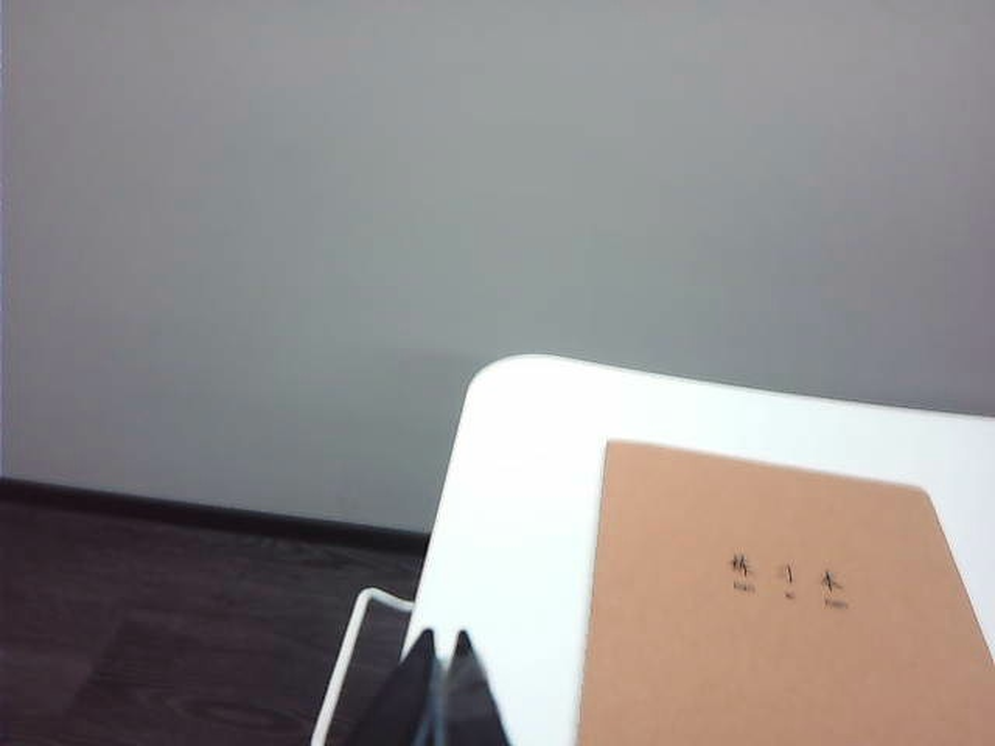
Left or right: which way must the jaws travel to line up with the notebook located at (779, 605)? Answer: right
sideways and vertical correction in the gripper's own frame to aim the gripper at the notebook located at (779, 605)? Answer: 13.3 centimeters right and 17.5 centimeters down
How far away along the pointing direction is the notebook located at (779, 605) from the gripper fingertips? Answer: about 17.3 centimeters
